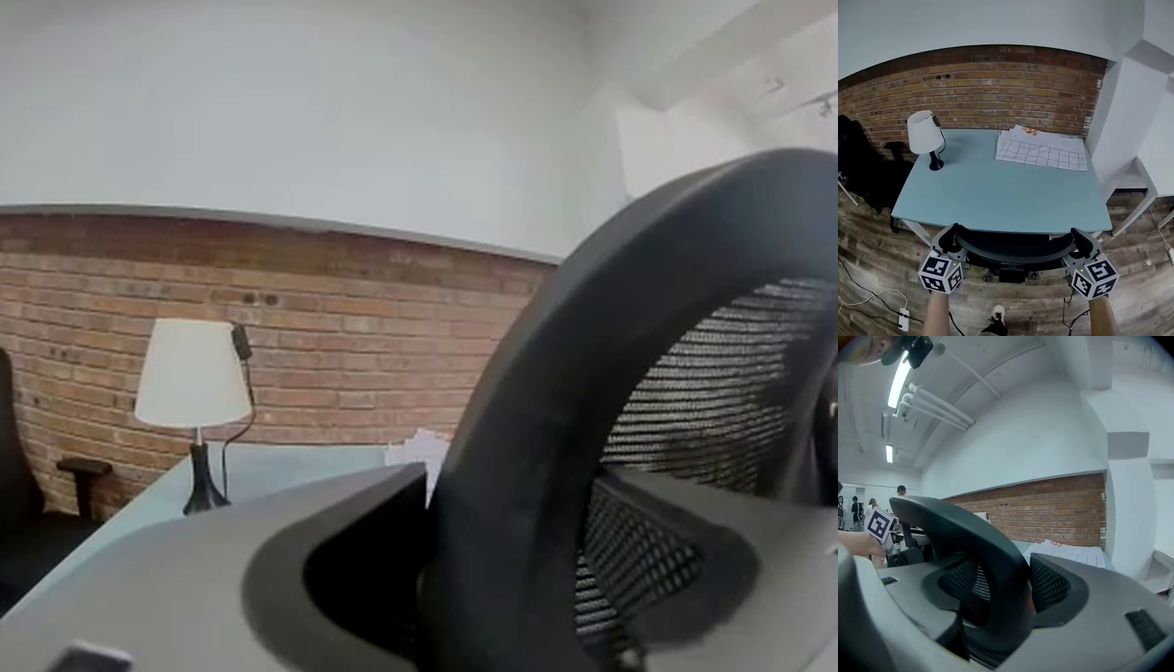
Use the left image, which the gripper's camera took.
The camera is separated from pixel (548, 62) by 94 cm.
Between pixel (654, 223) and pixel (709, 140), the one that lies farther from the camera is pixel (709, 140).
The z-distance from the camera to pixel (522, 45) is 92 cm.
From the viewpoint of this photo, pixel (462, 232) is 88 cm away.
From pixel (709, 140) to pixel (362, 332) it is 192 cm.
Pixel (528, 287) appears at a camera distance of 100 cm.
